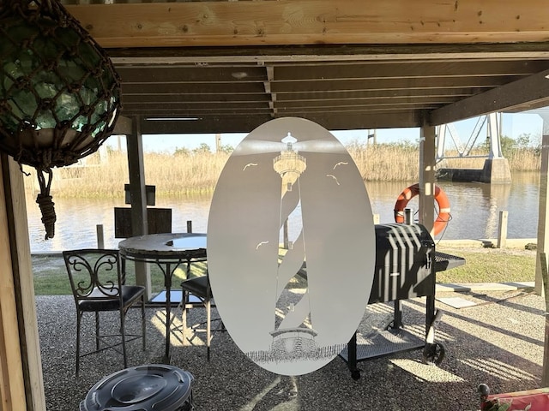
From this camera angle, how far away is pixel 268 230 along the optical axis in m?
1.81

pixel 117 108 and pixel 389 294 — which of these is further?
pixel 389 294

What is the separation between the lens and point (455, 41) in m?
1.40

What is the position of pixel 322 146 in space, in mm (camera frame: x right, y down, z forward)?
(237, -293, 1832)

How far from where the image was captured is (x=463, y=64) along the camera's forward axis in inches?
70.7

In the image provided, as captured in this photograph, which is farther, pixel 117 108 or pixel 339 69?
pixel 339 69

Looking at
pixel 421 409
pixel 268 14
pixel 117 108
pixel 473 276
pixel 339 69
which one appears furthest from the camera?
pixel 473 276

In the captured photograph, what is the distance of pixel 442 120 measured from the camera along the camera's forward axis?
214cm

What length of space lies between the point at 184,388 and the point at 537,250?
2.30 m

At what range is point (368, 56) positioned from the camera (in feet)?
4.67

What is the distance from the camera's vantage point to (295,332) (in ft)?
6.11

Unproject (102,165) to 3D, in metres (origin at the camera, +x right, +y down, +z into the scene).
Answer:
(-0.94, -0.22, 2.01)

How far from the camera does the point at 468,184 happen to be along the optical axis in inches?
86.8

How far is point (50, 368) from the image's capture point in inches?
98.7

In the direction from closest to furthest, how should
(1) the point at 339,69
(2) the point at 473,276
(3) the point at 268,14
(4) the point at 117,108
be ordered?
1. (4) the point at 117,108
2. (3) the point at 268,14
3. (1) the point at 339,69
4. (2) the point at 473,276

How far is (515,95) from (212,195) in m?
1.80

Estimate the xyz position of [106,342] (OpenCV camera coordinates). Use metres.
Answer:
(-1.28, 1.05, 2.81)

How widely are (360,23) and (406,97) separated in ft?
2.89

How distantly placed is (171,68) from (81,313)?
79.8 inches

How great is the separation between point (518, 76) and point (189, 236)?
2063 mm

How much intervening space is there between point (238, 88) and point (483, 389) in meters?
1.79

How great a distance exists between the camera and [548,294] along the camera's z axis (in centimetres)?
225

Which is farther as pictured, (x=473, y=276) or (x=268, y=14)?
(x=473, y=276)
